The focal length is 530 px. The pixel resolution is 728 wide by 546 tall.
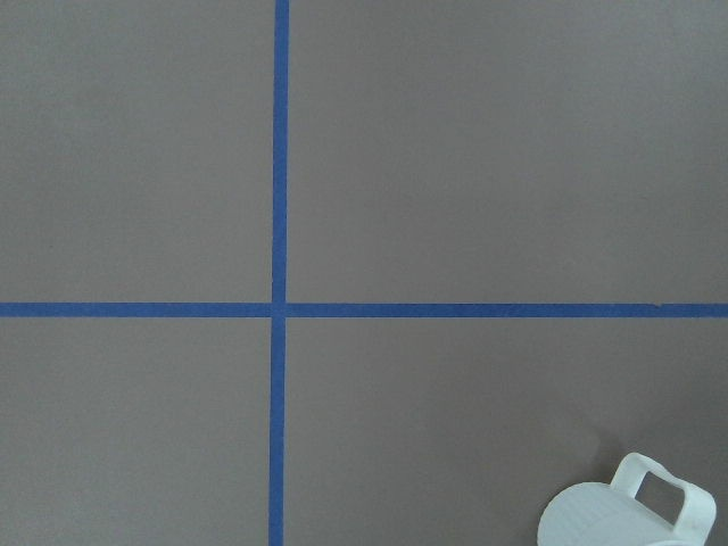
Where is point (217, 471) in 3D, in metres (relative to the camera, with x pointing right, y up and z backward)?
(-0.101, -0.135, -0.365)

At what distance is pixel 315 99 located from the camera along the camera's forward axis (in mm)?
372

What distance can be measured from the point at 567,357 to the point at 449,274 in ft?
0.331

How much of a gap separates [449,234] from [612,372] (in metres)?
0.150

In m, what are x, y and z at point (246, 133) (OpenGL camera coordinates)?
(-0.083, 0.100, -0.371)

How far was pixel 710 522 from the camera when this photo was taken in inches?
11.29

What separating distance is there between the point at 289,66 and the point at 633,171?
25.4 cm

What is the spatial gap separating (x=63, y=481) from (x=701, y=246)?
0.476 meters

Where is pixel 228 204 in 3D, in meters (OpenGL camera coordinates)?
(-0.095, 0.050, -0.370)

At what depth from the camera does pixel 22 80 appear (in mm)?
369

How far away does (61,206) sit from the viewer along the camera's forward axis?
36.8cm

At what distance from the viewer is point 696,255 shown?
0.374 metres

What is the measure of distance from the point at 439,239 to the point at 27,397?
30.6 centimetres

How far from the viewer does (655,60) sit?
14.85 inches

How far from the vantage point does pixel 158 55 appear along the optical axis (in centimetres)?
37.1

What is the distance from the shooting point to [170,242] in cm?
36.8

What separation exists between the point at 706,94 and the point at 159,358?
430mm

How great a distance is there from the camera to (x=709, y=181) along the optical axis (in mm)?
376
